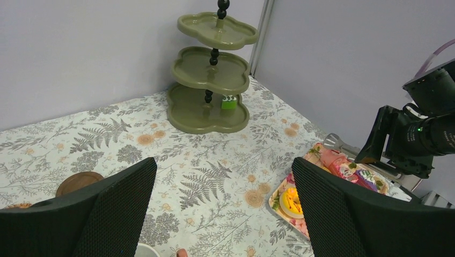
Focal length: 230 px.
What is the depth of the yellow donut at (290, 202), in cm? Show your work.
Real size ~ 5.8 cm
Edge pixels: (286, 190), (294, 217)
Size in pixels = sqrt((294 - 286)**2 + (217 - 190)**2) = 28 px
Distance = focal length * real size / size in pixels = 230 * 5.8 / 28 = 47.6 cm
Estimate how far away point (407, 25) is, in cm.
56.1
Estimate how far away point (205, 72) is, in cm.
62.8
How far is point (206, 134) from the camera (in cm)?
65.3
